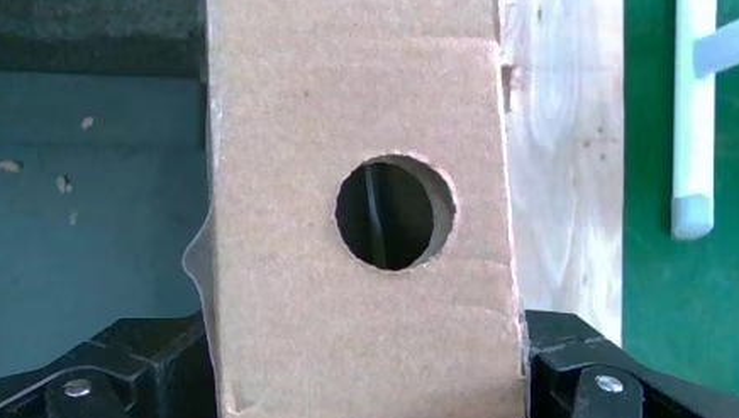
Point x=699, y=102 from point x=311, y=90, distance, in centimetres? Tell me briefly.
Looks like 126.2 cm.
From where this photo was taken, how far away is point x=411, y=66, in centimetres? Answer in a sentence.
That's 12.8 cm.
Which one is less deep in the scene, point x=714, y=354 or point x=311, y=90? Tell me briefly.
Closer: point x=311, y=90
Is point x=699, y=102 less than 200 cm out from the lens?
Yes
